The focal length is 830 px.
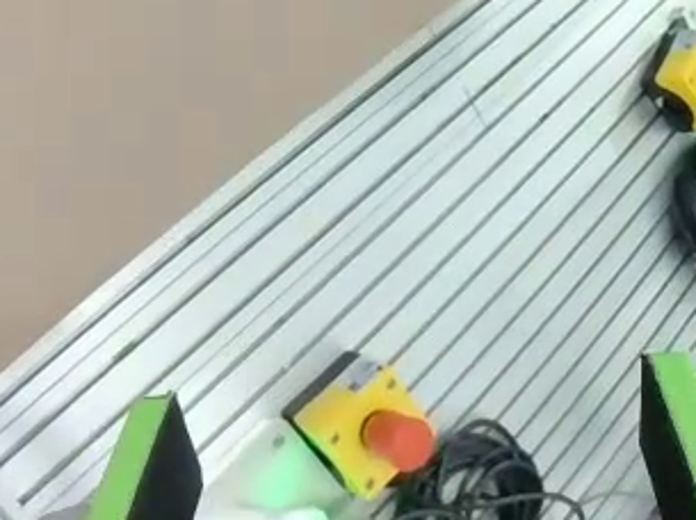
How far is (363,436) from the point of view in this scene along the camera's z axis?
0.574 m

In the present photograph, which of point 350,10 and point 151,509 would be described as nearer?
point 151,509

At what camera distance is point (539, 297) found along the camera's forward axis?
741 millimetres

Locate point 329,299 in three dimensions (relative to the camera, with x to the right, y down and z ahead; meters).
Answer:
(-0.014, 0.031, 0.630)

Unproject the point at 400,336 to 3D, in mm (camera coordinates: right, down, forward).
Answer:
(42, 62, 666)

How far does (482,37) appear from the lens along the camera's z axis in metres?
0.684

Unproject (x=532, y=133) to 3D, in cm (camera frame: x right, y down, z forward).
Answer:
(16.5, -11.2, 72.2)

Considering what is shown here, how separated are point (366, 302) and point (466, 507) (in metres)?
0.204

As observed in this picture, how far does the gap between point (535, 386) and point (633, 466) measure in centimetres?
18.6

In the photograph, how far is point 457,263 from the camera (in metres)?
0.691

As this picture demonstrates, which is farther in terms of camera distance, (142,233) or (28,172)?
(142,233)

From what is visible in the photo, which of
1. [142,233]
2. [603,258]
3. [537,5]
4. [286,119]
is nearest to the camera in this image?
[142,233]

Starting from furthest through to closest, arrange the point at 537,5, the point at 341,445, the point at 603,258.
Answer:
the point at 603,258, the point at 537,5, the point at 341,445

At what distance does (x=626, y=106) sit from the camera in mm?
784

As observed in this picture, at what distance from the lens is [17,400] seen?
51.7cm

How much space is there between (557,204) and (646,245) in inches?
5.49

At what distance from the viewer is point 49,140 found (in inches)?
14.92

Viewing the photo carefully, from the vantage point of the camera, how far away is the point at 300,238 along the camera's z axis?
0.614 meters

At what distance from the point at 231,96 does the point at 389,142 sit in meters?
0.238

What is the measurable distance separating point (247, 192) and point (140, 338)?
12.8 cm

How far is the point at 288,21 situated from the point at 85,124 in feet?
0.414

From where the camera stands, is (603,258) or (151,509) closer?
(151,509)

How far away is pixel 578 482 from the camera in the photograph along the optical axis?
31.23 inches
